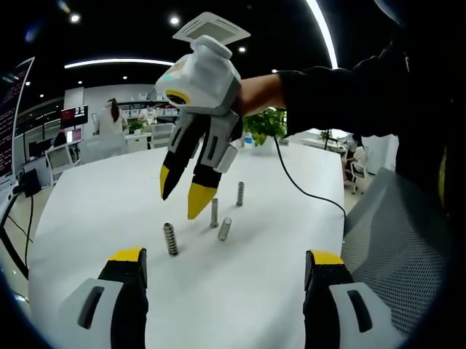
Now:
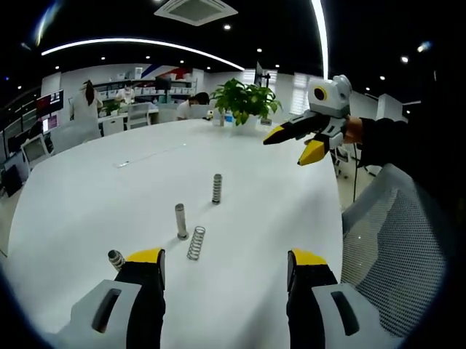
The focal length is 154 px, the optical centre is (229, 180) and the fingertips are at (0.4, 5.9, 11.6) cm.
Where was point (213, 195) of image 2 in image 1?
[237, 199]
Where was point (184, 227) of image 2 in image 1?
[216, 218]
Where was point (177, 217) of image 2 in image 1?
[212, 208]
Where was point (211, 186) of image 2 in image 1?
[236, 192]
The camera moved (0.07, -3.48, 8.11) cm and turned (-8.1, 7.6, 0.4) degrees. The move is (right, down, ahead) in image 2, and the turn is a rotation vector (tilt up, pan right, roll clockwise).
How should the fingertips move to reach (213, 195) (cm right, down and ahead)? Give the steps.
In image 1: (237, 199)
Lens distortion: small
With the camera's turn undone = (237, 199) rotated by (8.1, -7.6, -0.4) degrees = (217, 177)
Parallax in y = 177 - 195 = -18 px
Pixels from centre = 177 - 180 = -3 px
Depth = (focal length * move down - pixels from centre * move ahead) / parallax = (154 * (-3.48) - (-3) * 8.11) / (-18) = (-535.92 - (-24.33)) / (-18) = -511.59 / (-18) = 28.4 cm
Right of the camera = (x - centre x) * depth / focal length = (213 - 229) * 28.4 / 154 = -3.0 cm
Down from the camera = (y - centre y) * depth / focal length = (195 - 180) * 28.4 / 154 = 2.8 cm
From the fingertips = (right, down, depth) - fingertips = (-3.0, 2.8, 28.4) - (0.4, 5.9, 11.6) = (-3.4, -3.1, 16.8) cm
Between the fingers? no
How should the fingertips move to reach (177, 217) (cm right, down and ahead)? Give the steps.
In image 1: (212, 208)
Lens distortion: small
With the camera's turn undone = (212, 208) rotated by (8.1, -7.6, -0.4) degrees = (191, 186)
Parallax in y = 186 - 217 = -31 px
Pixels from centre = 186 - 180 = 6 px
Depth = (focal length * move down - pixels from centre * move ahead) / parallax = (154 * (-3.48) - 6 * 8.11) / (-31) = (-535.92 - 48.66) / (-31) = -584.58 / (-31) = 18.9 cm
Right of the camera: about -6.9 cm
Down from the camera: about 4.9 cm
From the fingertips = (right, down, depth) - fingertips = (-6.9, 4.9, 18.9) - (0.4, 5.9, 11.6) = (-7.3, -1.0, 7.3) cm
Between the fingers? no
